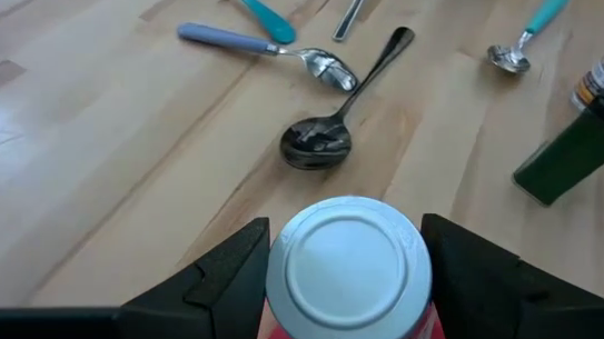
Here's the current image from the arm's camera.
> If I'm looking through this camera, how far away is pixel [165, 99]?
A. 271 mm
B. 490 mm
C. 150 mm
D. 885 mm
A
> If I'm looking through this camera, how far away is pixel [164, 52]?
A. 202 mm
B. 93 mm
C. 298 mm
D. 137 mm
C
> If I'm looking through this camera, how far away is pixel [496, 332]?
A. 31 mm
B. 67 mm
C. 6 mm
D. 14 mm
B
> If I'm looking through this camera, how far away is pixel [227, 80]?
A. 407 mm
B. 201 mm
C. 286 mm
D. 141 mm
C
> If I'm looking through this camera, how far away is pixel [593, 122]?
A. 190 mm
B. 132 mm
A
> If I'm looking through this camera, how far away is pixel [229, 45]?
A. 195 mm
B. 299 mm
B
